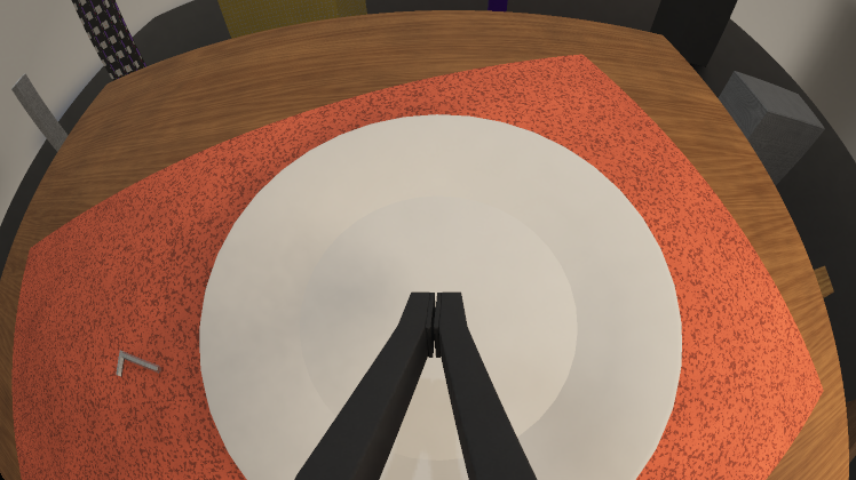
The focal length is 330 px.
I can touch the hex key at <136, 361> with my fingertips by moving 18.6 cm to the left, 4.9 cm down and 2.8 cm back.
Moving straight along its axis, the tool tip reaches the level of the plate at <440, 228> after 5.8 cm.
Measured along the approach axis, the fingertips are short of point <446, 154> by 8.9 cm.
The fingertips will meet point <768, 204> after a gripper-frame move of 28.2 cm to the right, 1.5 cm up and 8.6 cm forward.
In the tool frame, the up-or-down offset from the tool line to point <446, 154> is 4.4 cm up.
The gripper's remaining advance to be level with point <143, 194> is 7.4 cm.
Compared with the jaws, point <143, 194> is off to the left.
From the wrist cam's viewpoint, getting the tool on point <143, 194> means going up.
